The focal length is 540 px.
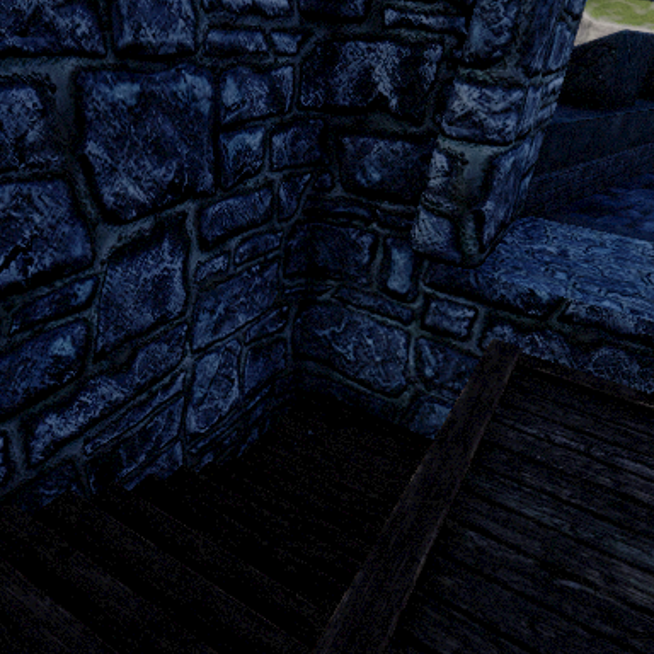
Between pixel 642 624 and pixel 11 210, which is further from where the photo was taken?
pixel 11 210

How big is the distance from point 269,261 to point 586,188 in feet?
15.8

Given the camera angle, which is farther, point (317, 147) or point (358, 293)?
point (358, 293)

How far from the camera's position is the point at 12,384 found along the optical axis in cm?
273

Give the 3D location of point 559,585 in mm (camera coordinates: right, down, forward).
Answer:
(817, 916, 2051)

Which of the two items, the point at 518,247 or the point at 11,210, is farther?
the point at 518,247

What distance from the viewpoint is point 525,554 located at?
7.05 ft

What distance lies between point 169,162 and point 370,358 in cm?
293

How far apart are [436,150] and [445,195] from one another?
1.11 feet

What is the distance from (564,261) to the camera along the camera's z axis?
16.7ft

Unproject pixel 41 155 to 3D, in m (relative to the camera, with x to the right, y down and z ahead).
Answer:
(-1.36, -0.82, 2.46)

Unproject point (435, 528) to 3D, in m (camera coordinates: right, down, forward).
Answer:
(0.39, 0.75, 2.11)

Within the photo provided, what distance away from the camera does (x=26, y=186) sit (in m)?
2.44

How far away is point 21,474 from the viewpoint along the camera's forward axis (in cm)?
298

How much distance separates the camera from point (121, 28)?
263cm

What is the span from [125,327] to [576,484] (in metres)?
2.61

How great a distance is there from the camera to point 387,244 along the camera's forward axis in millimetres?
4904

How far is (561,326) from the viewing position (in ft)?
14.8

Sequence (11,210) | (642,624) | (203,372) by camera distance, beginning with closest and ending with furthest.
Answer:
(642,624), (11,210), (203,372)

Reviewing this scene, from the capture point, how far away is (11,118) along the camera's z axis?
2268 millimetres

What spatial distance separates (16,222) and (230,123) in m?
1.71

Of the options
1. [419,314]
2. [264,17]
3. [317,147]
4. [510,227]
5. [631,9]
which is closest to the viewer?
[264,17]

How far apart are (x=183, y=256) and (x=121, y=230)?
0.63 metres
